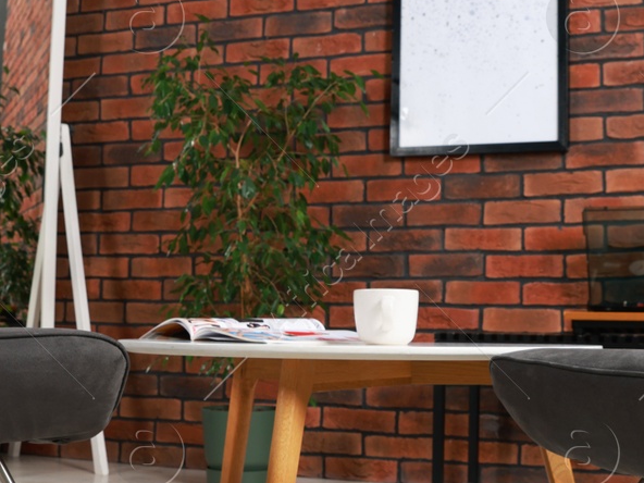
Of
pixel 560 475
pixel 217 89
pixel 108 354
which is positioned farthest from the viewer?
pixel 217 89

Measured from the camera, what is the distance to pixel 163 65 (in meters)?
3.09

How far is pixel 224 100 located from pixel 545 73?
0.91 metres

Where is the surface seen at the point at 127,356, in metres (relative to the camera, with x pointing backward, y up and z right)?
(-1.32, -0.14, -0.24)

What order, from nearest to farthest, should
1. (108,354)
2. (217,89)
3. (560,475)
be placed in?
(108,354)
(560,475)
(217,89)

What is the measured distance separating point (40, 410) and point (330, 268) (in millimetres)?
1927

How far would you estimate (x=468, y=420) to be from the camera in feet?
9.93

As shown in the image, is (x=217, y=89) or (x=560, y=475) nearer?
(x=560, y=475)

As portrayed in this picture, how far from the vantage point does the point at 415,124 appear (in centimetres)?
311

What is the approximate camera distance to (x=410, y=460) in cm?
308

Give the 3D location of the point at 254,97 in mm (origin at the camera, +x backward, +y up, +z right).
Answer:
(-3351, 449, -209)

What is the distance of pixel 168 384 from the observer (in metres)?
3.45

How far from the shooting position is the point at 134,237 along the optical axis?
355cm

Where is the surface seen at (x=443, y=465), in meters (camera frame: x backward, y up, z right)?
(-2.79, -0.58, 0.32)

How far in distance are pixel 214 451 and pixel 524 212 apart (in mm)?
1094

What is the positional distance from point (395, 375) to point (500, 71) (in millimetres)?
1733

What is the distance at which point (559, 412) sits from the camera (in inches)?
42.5

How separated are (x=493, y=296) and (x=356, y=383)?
63.5 inches

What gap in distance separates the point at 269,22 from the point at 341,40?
27 centimetres

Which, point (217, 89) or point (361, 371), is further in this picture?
point (217, 89)

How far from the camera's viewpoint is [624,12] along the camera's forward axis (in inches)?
116

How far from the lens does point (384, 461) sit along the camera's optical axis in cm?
311

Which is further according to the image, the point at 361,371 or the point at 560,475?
the point at 560,475
